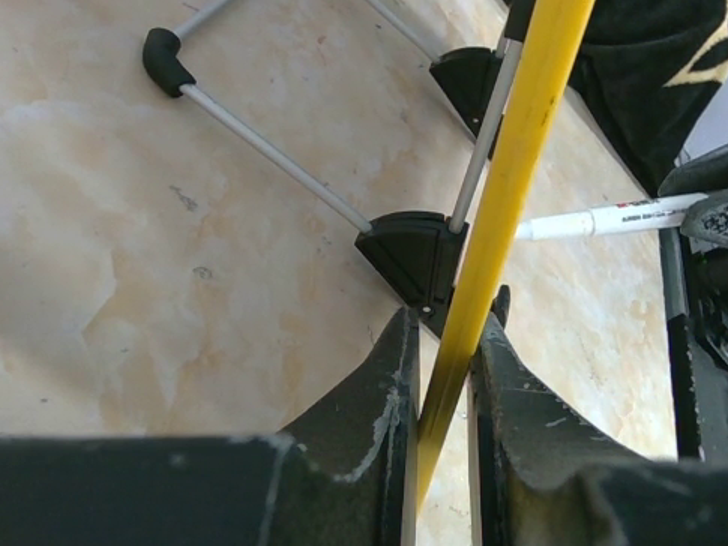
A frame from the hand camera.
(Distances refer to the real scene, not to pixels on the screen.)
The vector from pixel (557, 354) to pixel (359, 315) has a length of 14.2 cm.
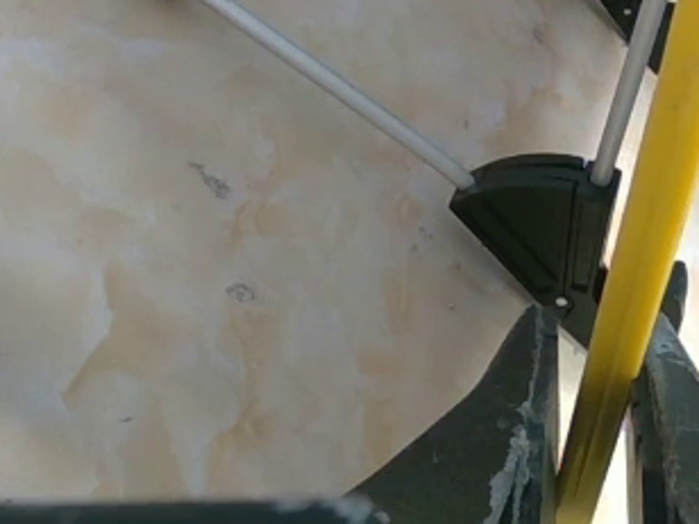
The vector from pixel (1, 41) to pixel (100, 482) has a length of 8.6 cm.
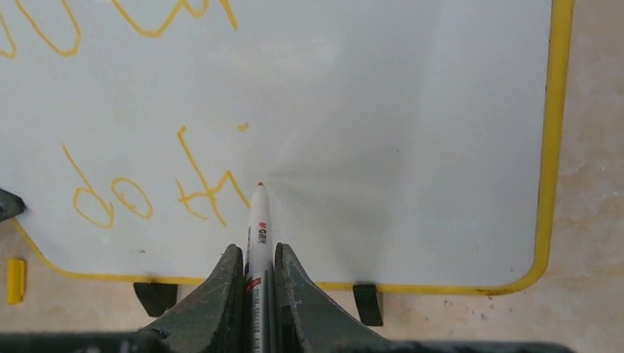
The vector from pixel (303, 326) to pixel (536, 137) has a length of 13.6 cm.
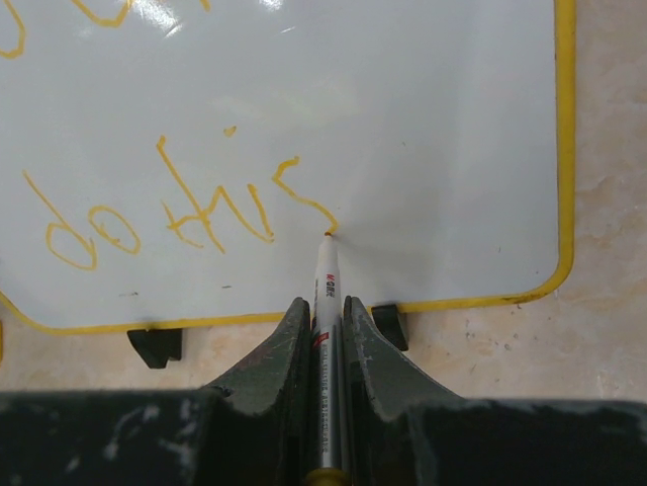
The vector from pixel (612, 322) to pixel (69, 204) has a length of 29.1 cm.
